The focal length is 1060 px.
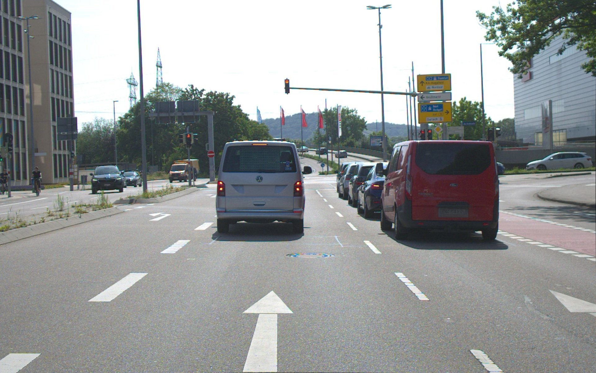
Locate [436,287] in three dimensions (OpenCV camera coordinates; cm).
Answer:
(170, 126, 1286)

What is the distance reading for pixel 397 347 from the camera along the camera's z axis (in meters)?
8.75

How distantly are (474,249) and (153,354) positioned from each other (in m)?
10.8

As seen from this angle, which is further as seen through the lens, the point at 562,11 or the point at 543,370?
the point at 562,11

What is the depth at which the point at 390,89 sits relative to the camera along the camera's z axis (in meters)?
62.1

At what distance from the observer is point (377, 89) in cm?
6227

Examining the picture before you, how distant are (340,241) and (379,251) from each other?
2153 millimetres

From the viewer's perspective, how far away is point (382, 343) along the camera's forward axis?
890cm

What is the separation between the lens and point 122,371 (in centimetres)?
778

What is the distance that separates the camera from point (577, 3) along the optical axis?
35579mm

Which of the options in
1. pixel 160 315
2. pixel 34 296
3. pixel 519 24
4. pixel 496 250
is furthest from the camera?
pixel 519 24

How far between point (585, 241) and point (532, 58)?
21248 mm

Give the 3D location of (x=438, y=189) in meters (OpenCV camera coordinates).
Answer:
(2.72, 0.13, 20.33)

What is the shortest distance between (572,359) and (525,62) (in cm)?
3371

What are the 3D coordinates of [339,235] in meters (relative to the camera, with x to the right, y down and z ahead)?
(0.88, 1.08, 21.78)

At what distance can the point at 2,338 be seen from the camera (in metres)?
9.02

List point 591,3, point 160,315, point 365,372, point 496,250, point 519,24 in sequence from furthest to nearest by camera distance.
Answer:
point 519,24 → point 591,3 → point 496,250 → point 160,315 → point 365,372

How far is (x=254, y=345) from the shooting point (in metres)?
8.67

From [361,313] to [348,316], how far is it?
241 millimetres

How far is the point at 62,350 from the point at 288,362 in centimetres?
189

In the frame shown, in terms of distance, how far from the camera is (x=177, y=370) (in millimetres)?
7746

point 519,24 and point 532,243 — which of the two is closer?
point 532,243

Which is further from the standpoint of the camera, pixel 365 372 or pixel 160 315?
pixel 160 315
